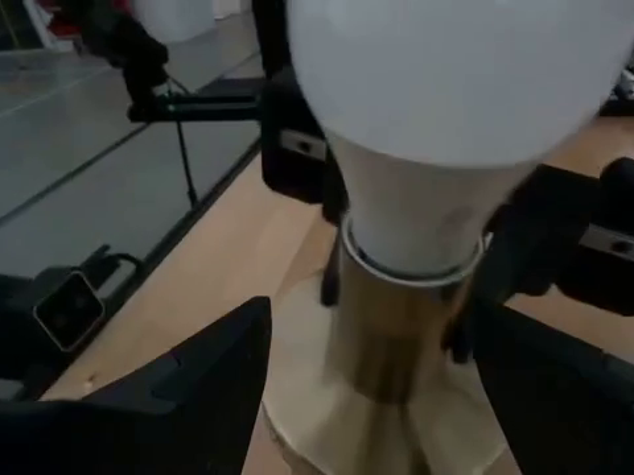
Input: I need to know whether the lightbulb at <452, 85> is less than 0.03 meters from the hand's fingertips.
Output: no
